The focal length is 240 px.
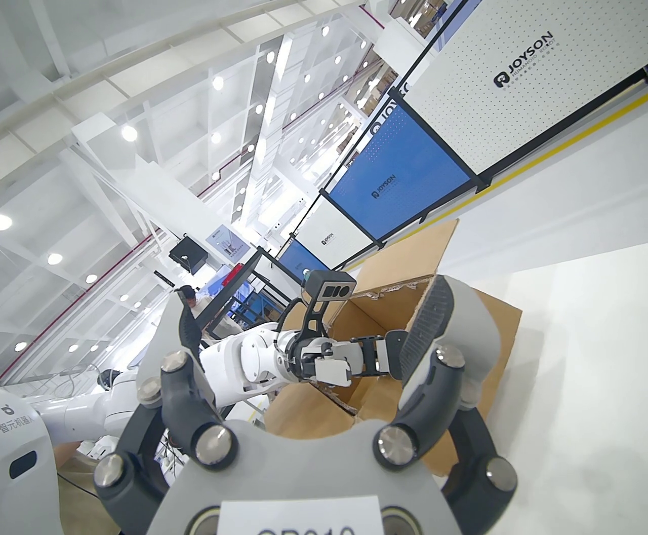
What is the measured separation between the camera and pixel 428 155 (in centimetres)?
224.4

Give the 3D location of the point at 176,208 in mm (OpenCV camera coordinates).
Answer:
(-2507, -1099, 4377)

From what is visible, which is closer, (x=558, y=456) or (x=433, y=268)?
(x=558, y=456)

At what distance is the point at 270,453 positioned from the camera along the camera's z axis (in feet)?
0.208

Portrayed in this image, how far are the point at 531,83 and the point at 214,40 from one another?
5.439 meters

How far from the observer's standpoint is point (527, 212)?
1.480m

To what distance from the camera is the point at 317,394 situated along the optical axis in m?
0.449

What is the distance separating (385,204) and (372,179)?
36.1 centimetres

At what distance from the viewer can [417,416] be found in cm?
6.8

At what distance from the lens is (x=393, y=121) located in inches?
86.04

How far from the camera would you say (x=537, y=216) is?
1383 mm

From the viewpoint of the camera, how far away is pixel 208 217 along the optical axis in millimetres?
4478

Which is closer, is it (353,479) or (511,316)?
(353,479)

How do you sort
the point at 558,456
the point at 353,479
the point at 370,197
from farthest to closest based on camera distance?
1. the point at 370,197
2. the point at 558,456
3. the point at 353,479

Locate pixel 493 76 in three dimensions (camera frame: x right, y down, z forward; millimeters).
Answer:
(1260, -1379, 1590)

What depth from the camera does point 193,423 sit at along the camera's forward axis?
0.069 meters

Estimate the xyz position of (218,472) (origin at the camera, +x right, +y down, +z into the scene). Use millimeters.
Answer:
(-24, 50, 61)

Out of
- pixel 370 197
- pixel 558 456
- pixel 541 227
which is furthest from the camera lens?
pixel 370 197

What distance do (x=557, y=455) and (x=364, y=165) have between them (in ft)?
9.113

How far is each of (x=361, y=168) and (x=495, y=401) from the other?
272.2 centimetres

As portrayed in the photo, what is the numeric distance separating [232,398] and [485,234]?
1910 mm

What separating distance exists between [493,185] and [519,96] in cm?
67.9

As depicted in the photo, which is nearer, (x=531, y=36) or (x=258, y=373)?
(x=258, y=373)
